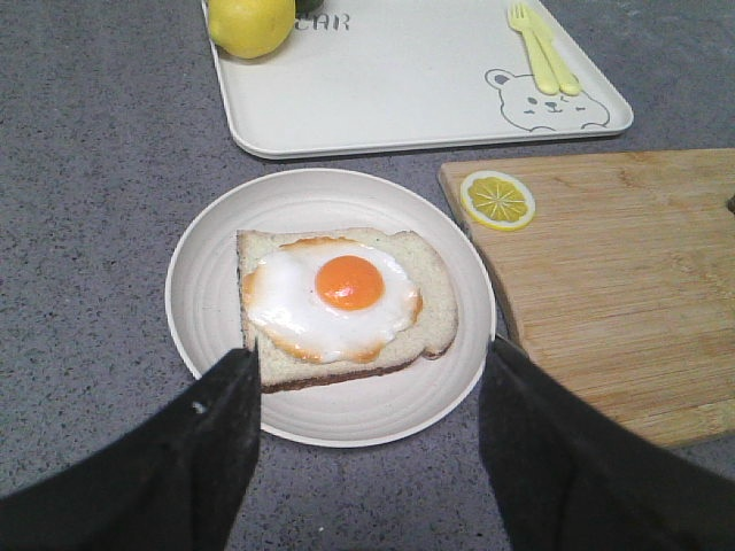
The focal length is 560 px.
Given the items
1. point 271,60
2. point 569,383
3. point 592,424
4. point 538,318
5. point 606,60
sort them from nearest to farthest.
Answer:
point 592,424 → point 569,383 → point 538,318 → point 271,60 → point 606,60

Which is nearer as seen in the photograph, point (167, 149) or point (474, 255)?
point (474, 255)

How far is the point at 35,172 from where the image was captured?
388 millimetres

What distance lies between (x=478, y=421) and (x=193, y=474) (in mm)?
271

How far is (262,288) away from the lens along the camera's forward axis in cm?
33.0

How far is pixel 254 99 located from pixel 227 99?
2.8 centimetres

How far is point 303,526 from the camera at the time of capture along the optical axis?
0.281m

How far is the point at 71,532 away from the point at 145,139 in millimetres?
405

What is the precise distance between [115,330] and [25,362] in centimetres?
4.6

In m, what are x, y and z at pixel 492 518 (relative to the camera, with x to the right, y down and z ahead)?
(0.065, 0.140, 0.297)

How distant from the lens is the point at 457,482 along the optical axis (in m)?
0.307

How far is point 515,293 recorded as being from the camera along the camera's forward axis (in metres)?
0.373

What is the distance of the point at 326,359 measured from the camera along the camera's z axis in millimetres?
315

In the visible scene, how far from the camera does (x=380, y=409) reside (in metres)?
0.320

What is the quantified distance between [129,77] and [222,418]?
0.446 m

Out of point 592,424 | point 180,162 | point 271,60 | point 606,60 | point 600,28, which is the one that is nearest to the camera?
point 592,424

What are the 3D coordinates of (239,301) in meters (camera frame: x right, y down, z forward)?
(-0.080, 0.032, 0.349)

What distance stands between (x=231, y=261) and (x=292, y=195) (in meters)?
0.066

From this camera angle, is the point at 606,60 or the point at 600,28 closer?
the point at 606,60

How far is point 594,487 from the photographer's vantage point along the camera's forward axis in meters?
0.074

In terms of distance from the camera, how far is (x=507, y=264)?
38.8cm

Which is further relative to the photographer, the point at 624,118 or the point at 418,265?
the point at 624,118

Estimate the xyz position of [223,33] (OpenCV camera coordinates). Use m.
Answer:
(-0.120, -0.179, 0.469)
